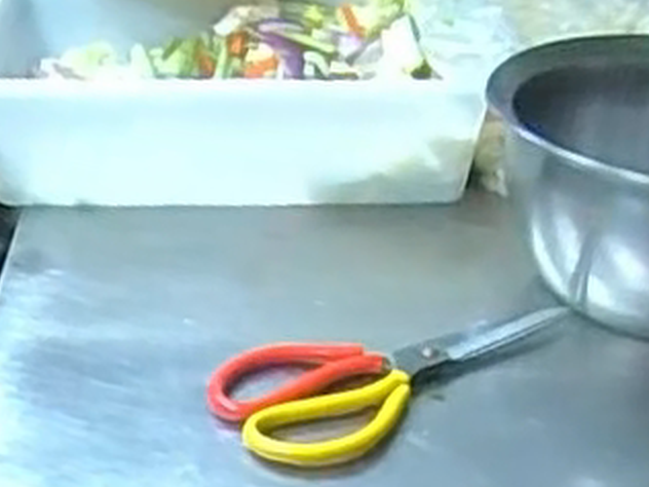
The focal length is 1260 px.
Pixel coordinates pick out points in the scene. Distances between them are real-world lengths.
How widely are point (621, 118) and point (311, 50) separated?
313 mm

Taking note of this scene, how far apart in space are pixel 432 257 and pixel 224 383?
256 millimetres

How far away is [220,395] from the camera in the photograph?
76.2cm

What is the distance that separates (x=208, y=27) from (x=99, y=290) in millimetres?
364

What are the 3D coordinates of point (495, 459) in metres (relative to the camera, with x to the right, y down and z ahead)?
(0.101, 0.127, 0.739)

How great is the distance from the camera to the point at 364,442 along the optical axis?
735 millimetres

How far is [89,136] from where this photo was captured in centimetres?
99.1

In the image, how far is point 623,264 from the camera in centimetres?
81.4

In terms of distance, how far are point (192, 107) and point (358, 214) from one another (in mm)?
155

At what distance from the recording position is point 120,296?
89.6 cm

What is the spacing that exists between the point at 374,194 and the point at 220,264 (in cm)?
14.3

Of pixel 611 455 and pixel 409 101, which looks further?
pixel 409 101

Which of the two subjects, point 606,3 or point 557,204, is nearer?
point 557,204

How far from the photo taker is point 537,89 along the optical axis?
0.923 m

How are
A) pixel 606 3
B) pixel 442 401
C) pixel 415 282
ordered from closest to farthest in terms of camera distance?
pixel 442 401
pixel 415 282
pixel 606 3

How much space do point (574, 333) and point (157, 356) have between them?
0.282 metres

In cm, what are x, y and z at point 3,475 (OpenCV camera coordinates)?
(-18.0, 12.9, 69.9)

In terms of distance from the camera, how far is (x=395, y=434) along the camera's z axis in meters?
0.746

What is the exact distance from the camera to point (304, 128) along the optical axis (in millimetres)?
994

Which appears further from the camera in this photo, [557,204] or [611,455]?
[557,204]

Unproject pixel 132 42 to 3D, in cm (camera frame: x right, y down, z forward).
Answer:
(-18.3, -19.1, 122.0)

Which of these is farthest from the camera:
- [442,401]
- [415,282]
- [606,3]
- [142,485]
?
[606,3]

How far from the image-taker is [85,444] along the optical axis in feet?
2.378
